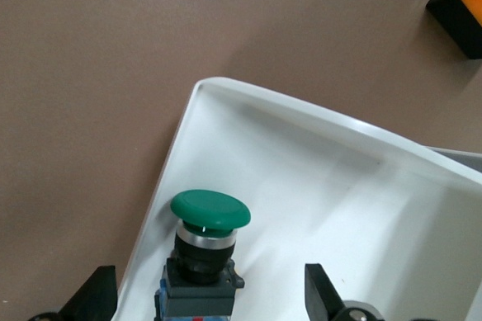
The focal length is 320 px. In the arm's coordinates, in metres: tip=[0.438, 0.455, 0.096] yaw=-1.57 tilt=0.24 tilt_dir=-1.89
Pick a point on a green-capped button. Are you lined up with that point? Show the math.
Green-capped button: pixel (204, 269)
Spot straight below the gripper: (210, 270)
Gap right in the image ≈ -0.006 m
Gap up in the image ≈ 0.012 m
Image right, in the arm's axes = (cos(yaw), sin(yaw)) = (cos(-1.57), sin(-1.57)) = (0.001, -1.000)
Image up, in the arm's axes = (-sin(yaw), cos(yaw)) = (1.000, 0.001)
Move = gap right × image right + gap up × image up = -0.006 × (0.001, -1.000) + 0.012 × (1.000, 0.001) = (0.012, 0.006) m
Goal = tip + move = (0.438, 0.455) + (0.012, 0.006) = (0.450, 0.461) m
Distance to move = √(0.012² + 0.006²) = 0.013 m
Lined up (within 0.02 m)? 0.013 < 0.02, so yes
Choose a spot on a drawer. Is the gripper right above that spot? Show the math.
Drawer: pixel (311, 116)
Spot straight below the gripper: (210, 270)
Gap right in the image ≈ 0.041 m
Gap up in the image ≈ 0.079 m
Image right, in the arm's axes = (cos(yaw), sin(yaw)) = (cos(-1.57), sin(-1.57)) = (0.001, -1.000)
Image up, in the arm's axes = (-sin(yaw), cos(yaw)) = (1.000, 0.001)
Move = gap right × image right + gap up × image up = 0.041 × (0.001, -1.000) + 0.079 × (1.000, 0.001) = (0.079, -0.041) m
Goal = tip + move = (0.438, 0.455) + (0.079, -0.041) = (0.517, 0.414) m
Distance to move = √(0.079² + (-0.041)²) = 0.089 m
Lined up (within 0.02 m)? 0.089 ≥ 0.02, so no
